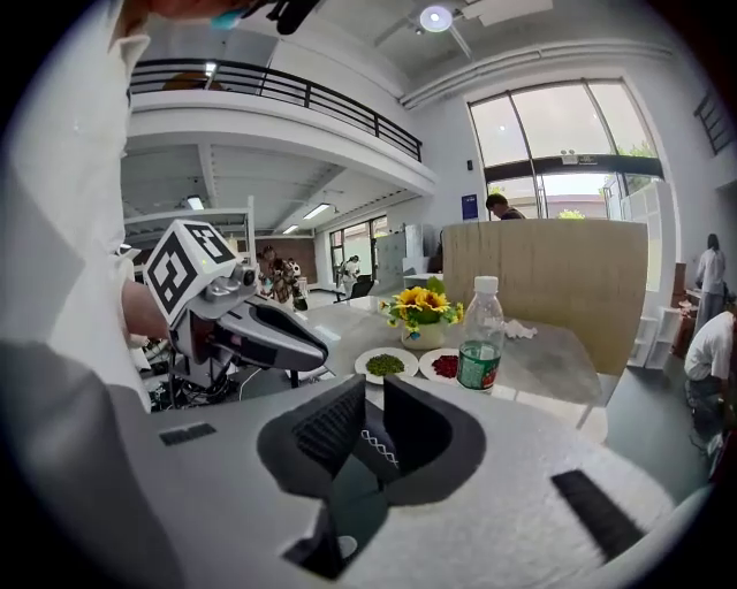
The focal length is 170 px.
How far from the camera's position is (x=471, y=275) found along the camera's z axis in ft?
2.641

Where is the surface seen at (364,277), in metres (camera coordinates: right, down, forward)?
(-0.125, -0.197, 3.225)

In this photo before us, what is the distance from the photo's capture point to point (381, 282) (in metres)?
4.285

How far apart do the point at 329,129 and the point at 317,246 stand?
463.1 centimetres

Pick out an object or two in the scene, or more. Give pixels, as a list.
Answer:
- chair (380,448)

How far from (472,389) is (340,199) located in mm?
4676

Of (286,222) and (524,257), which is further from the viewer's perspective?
(286,222)

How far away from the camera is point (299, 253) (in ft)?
19.011

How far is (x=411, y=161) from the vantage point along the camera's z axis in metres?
2.614

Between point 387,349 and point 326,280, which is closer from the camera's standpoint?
point 387,349

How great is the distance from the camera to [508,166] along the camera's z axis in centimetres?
232.8

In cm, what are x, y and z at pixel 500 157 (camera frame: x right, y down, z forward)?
(249.2, -253.9, 239.3)

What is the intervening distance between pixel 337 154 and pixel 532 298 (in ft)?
7.922

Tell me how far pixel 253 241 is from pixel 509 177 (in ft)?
13.590

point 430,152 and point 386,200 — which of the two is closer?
point 430,152

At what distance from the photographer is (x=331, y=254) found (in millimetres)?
5871

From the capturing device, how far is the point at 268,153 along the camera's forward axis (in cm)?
184.3

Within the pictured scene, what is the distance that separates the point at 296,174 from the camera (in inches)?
101.08
